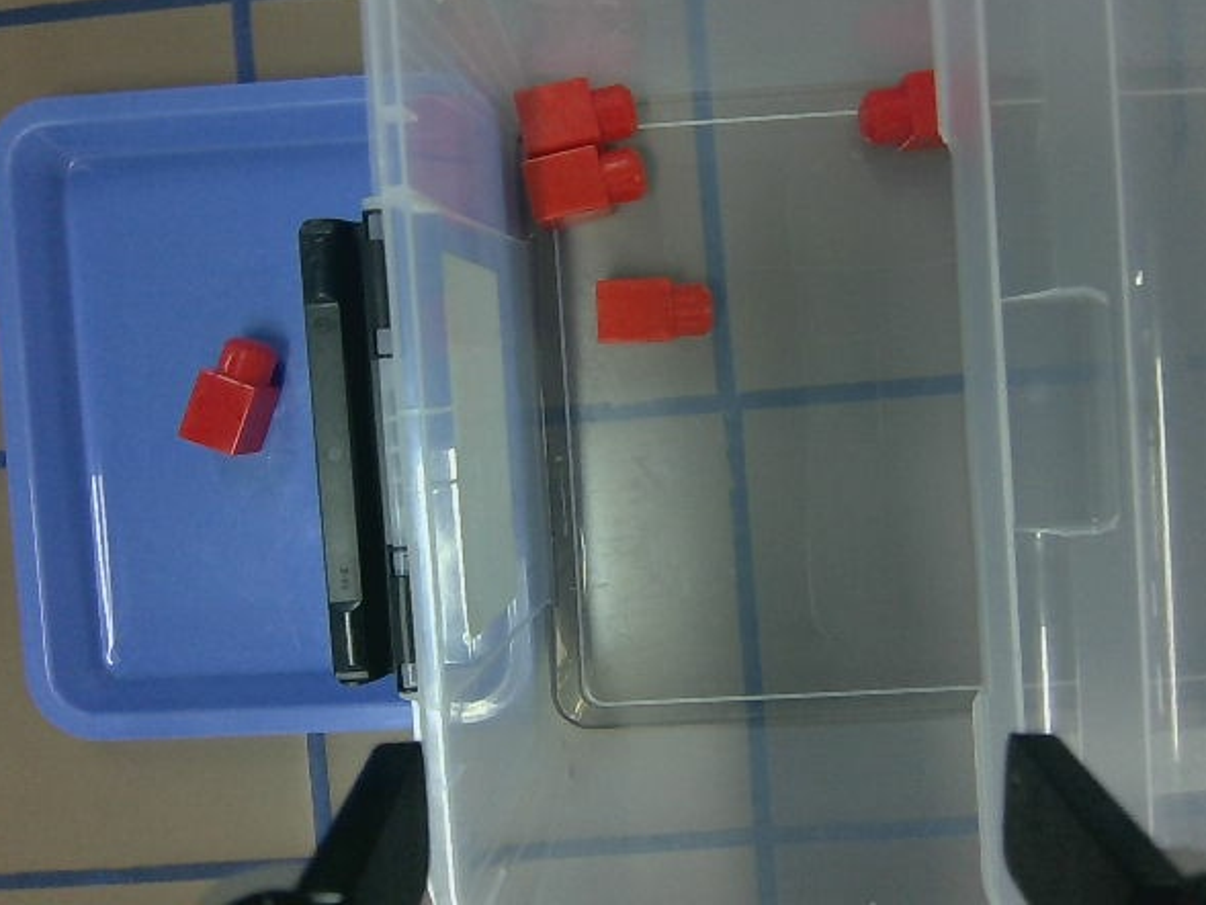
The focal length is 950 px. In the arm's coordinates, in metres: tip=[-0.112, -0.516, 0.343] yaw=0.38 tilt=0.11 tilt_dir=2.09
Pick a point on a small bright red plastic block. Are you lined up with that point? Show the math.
Small bright red plastic block: pixel (564, 115)
Going straight down, the gripper lands at: (676, 523)
Offset right in the image: about -0.050 m
Offset up in the image: about 0.204 m
Image right, in the arm's axes = (cos(yaw), sin(yaw)) = (cos(0.38), sin(0.38)) = (0.929, 0.371)
Image up, in the arm's axes = (-sin(yaw), cos(yaw)) = (-0.371, 0.929)
Move = offset right * image right + offset up * image up = -0.050 * (0.929, 0.371) + 0.204 * (-0.371, 0.929) = (-0.122, 0.171) m
Goal = tip + move = (-0.112, -0.516) + (-0.122, 0.171) = (-0.234, -0.345) m
Length of the move = sqrt((-0.122)^2 + 0.171^2) = 0.210 m
Lined up (within 0.02 m)? 0.210 >= 0.02, so no
